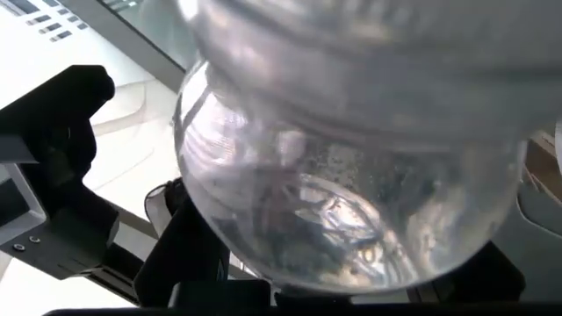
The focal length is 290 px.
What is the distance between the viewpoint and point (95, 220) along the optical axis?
0.895ft

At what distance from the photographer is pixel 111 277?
320 mm

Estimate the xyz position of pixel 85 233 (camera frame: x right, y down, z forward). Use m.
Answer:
(-0.184, 0.073, 0.269)

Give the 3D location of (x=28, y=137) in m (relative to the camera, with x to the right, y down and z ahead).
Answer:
(-0.150, -0.012, 0.169)

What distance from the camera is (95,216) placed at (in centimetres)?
27.3

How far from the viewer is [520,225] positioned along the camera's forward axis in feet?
3.575

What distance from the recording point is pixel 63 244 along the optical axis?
0.265 m

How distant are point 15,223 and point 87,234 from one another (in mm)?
54

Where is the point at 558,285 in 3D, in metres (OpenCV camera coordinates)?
(0.897, 0.415, 0.915)

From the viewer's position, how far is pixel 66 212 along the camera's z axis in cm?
24.9

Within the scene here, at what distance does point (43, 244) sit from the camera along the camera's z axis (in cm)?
26.3

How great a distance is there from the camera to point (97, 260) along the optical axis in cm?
29.0

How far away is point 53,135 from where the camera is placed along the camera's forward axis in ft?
0.619
